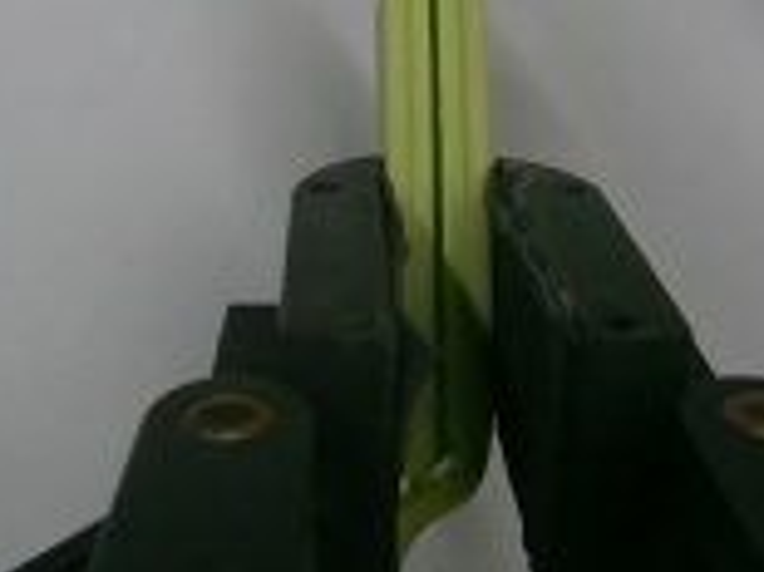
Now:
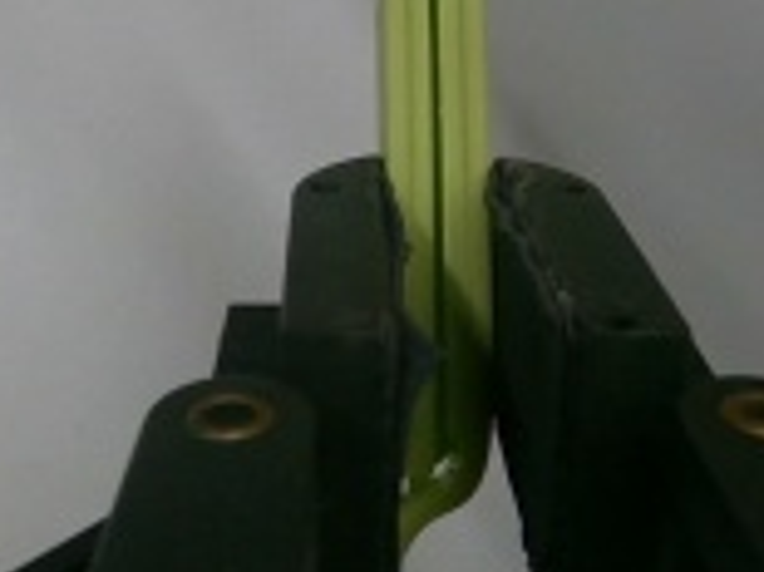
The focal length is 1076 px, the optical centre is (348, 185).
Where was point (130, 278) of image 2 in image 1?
[354, 135]
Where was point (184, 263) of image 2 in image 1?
hidden
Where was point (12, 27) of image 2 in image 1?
out of view
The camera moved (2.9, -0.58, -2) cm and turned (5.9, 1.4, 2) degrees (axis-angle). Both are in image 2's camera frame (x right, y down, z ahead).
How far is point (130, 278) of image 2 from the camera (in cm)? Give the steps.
In image 1: (354, 135)
Lens distortion: small
Without the rotation = (354, 135) rotated by (-5.9, -1.4, -2) degrees = (328, 246)
Parallax in x = 328 - 130 = 198 px
Pixels from centre = 328 - 348 = -20 px
Depth = (focal length × move right - pixels from centre × move ahead) / parallax = (1076 × 2.9 - (-20) × (-2)) / 198 = (3120.4 - 40) / 198 = 3080.4 / 198 = 15.6 cm
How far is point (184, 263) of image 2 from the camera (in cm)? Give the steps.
In image 1: hidden, so can't triangulate
Depth ≈ 15.6 cm
